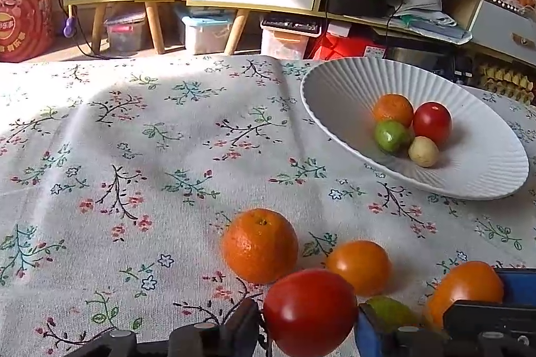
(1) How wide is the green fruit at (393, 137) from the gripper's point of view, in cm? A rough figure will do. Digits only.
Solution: 3
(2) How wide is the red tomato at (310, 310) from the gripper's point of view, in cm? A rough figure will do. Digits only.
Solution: 3
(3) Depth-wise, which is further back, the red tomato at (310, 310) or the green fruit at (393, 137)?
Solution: green fruit
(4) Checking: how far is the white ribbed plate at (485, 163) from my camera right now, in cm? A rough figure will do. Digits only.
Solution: 32
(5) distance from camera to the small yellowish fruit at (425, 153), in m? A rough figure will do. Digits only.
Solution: 0.31
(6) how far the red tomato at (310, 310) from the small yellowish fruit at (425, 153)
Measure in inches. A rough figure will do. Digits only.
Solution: 9
